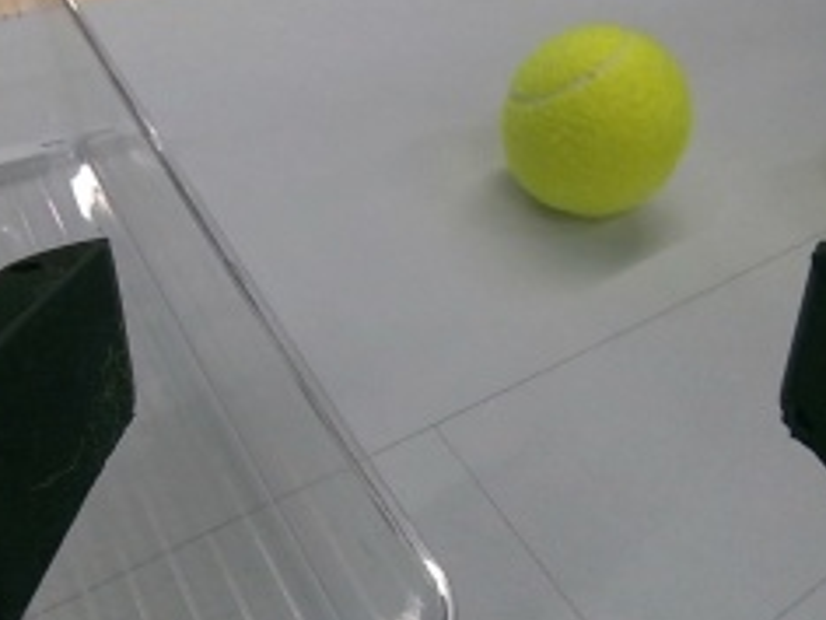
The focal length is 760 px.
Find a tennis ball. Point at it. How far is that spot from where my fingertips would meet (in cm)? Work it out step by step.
Where the fingertips would meet: pixel (442, 310), depth: about 10.8 cm
Tennis ball: pixel (596, 106), depth: about 24.3 cm
Forward = object depth - fingertip depth = 24.3 - 10.8 = 13.5 cm
Right of the fingertips: about 5.6 cm
Down from the fingertips: about -7.1 cm
Total distance = sqrt(forward^2 + right^2 + down^2) = sqrt(13.5^2 + 5.6^2 + (-7.1)^2) = 16.2 cm
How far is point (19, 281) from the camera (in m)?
0.083
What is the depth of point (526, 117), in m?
0.257
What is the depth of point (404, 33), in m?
0.374
